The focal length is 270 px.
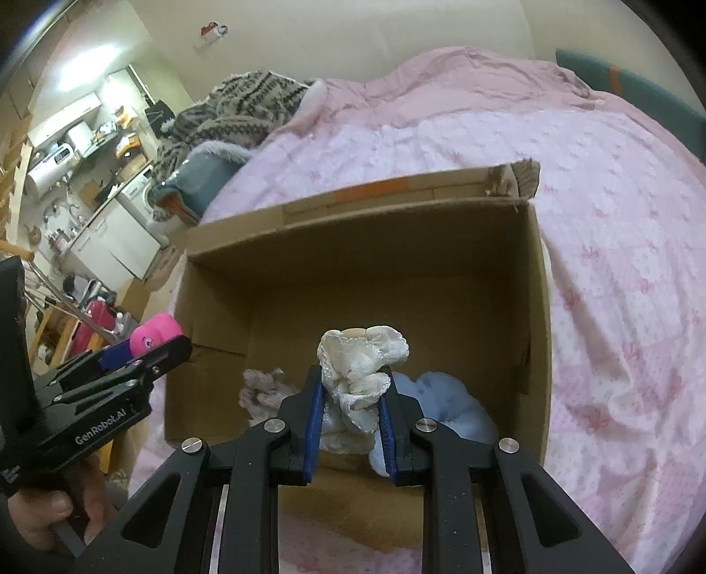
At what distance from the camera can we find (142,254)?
2.073m

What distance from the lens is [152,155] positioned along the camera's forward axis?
6.804 feet

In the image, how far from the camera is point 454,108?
25.79 inches

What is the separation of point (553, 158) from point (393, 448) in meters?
0.551

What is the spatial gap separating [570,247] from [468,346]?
194 millimetres

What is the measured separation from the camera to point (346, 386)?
10.4 centimetres

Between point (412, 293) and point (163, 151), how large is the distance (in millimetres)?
1154

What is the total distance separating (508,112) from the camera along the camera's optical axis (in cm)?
55.2

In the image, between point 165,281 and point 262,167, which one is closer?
point 262,167

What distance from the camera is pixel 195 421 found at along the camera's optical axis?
0.722ft

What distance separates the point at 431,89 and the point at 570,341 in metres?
1.152

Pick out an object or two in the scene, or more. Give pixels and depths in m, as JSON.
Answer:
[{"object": "grey-beige frilly scrunchie", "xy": [265, 390], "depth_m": 0.240}, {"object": "duck", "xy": [155, 334], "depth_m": 0.154}, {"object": "crumpled white cloth", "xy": [359, 361], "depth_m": 0.107}, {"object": "open cardboard box", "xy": [353, 273], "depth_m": 0.242}]

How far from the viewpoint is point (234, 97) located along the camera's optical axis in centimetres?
65.0

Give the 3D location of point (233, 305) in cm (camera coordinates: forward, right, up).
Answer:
(28.3, -13.1, 0.0)

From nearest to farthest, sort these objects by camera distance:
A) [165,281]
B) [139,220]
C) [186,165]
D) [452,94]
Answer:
1. [186,165]
2. [452,94]
3. [165,281]
4. [139,220]

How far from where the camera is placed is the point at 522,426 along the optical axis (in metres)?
0.124

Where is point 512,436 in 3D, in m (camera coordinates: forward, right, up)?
(0.146, 0.111, -0.089)

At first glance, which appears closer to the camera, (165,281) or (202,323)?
(202,323)
